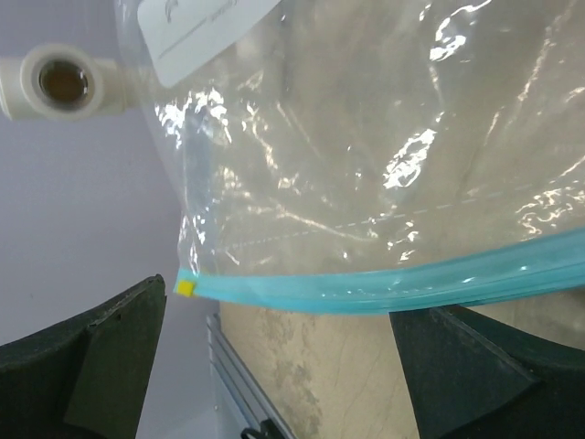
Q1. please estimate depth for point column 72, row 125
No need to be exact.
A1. 43 cm.

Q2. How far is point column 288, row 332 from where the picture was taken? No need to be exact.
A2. 34 cm.

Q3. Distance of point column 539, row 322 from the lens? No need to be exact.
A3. 15 cm.

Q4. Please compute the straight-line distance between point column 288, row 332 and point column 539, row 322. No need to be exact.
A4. 23 cm.

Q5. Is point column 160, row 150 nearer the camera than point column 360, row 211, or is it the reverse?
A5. Point column 360, row 211.

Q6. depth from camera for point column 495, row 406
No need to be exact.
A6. 8 cm.

